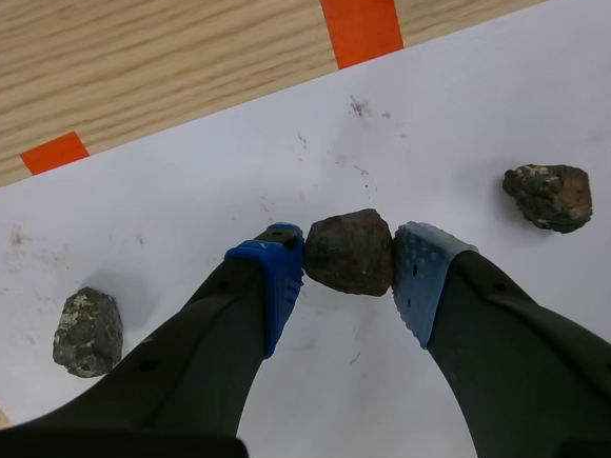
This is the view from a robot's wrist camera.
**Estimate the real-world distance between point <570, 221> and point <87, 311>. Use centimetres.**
It comes to 15.2 cm.

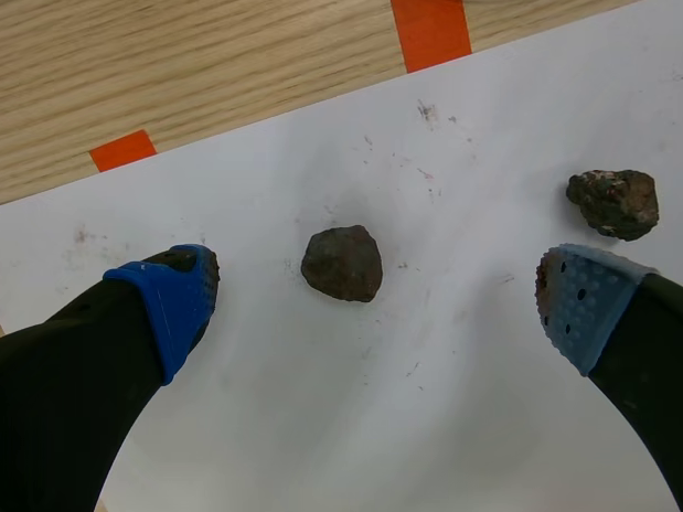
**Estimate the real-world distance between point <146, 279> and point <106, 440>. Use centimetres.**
It comes to 3.1 cm.

